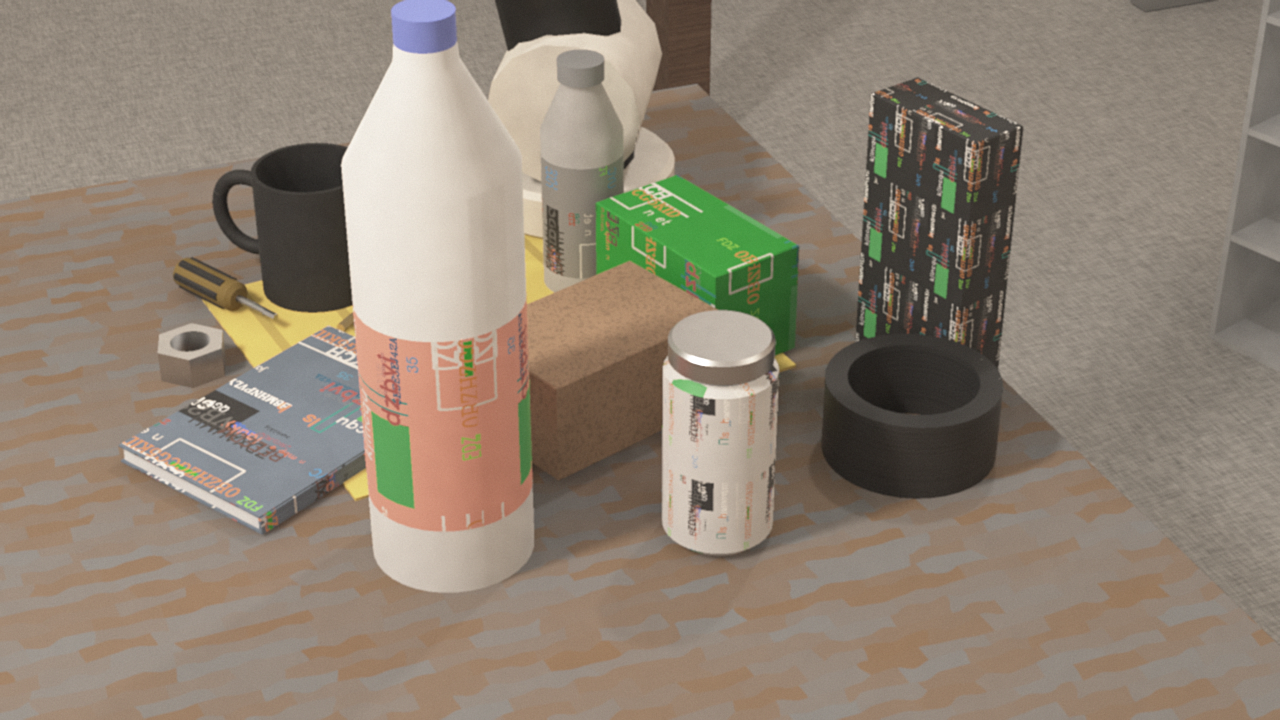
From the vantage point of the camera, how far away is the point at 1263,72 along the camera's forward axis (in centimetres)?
233.1

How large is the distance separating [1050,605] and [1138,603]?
47mm

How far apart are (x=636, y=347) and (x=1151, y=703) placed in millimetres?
351

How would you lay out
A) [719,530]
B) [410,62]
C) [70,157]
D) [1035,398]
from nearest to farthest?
1. [410,62]
2. [719,530]
3. [1035,398]
4. [70,157]

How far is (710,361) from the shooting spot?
1.080 meters

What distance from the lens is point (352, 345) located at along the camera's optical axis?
1.307m

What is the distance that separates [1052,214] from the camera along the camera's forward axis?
277.7 cm

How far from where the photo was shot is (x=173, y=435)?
4.008 ft

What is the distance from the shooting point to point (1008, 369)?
244.8 cm

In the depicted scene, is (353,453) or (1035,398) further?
(1035,398)

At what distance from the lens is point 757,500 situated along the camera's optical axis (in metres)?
1.128

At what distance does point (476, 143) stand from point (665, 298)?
0.276 meters

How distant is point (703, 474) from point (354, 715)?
0.726ft

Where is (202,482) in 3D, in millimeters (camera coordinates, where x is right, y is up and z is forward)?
(-245, -69, 1181)

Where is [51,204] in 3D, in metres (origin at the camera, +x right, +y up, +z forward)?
(-0.418, 0.110, 1.499)

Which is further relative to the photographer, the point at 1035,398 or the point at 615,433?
the point at 1035,398

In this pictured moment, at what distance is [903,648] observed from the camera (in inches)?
42.47
